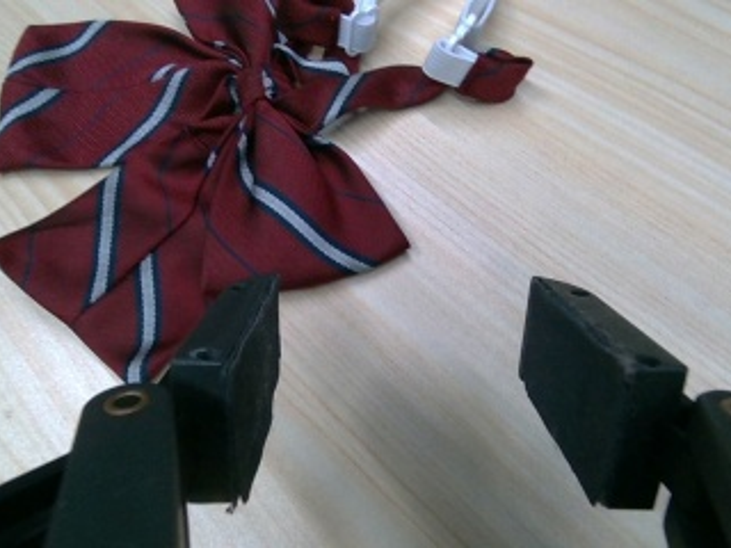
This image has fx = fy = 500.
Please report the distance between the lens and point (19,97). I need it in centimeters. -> Seen from the camera, point (19,97) lies at a depth of 16.5 centimeters.
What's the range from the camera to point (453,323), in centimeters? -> The range from the camera to point (453,323) is 13.5 centimeters.
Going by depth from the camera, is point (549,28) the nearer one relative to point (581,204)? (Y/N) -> N
